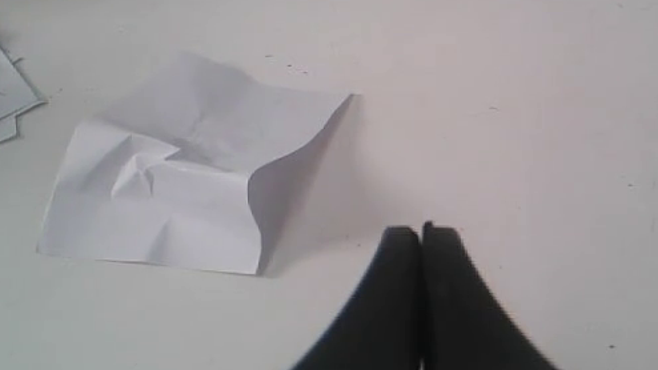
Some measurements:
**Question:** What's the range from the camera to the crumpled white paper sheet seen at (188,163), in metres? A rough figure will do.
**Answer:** 0.29 metres

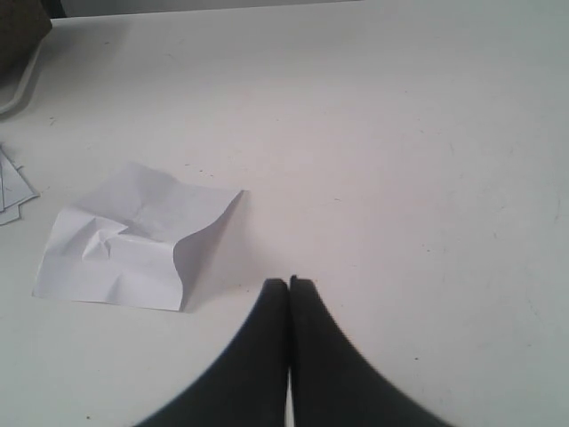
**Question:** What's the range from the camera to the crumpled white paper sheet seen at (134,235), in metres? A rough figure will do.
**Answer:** 0.29 metres

